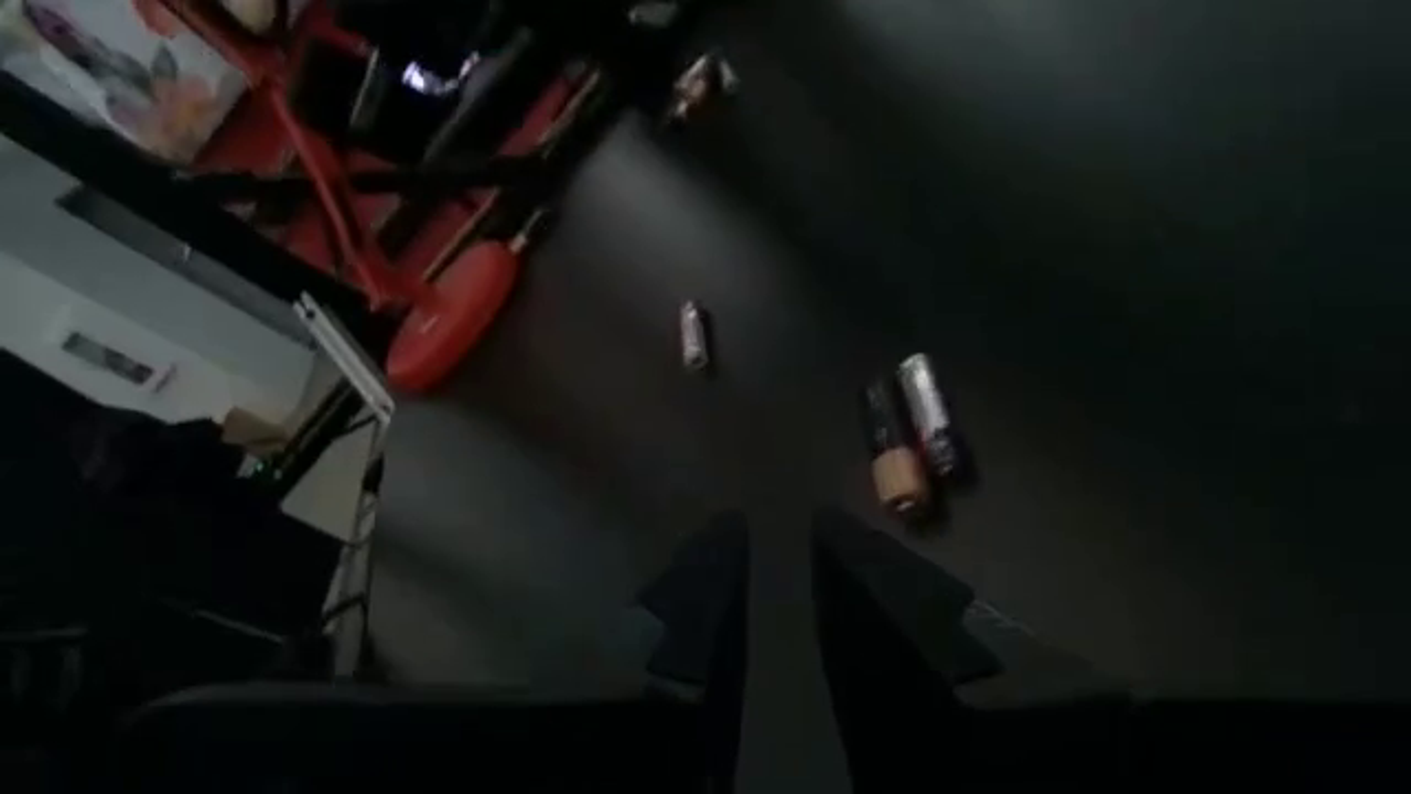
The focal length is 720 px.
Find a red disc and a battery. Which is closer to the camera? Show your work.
Red disc: at (444, 327), depth ≈ 55.3 cm
Battery: at (913, 373), depth ≈ 22.5 cm
Compare the depths: 22.5 < 55.3
Closer: battery
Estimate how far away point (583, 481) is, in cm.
34.5
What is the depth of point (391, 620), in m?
0.41
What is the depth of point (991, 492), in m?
0.19
